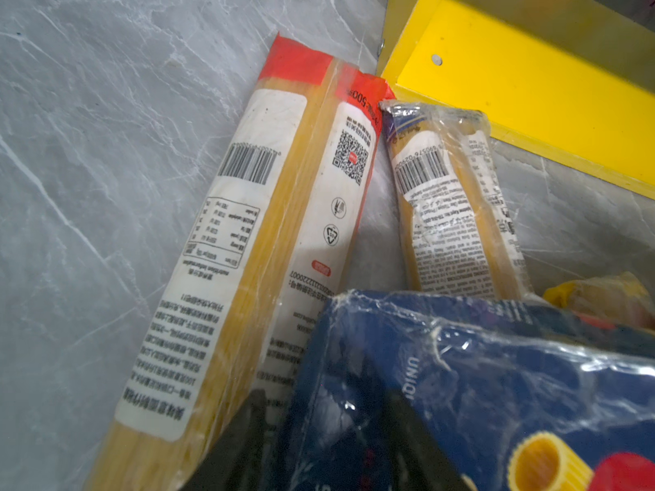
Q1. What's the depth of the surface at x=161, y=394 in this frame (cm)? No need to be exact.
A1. Roughly 10cm

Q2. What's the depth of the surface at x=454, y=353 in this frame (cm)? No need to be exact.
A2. Roughly 9cm

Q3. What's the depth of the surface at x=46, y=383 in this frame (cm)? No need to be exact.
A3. Roughly 12cm

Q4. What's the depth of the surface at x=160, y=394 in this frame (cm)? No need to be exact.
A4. Roughly 10cm

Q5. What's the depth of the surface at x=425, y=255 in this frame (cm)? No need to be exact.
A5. Roughly 16cm

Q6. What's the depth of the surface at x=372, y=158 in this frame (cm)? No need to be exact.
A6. Roughly 18cm

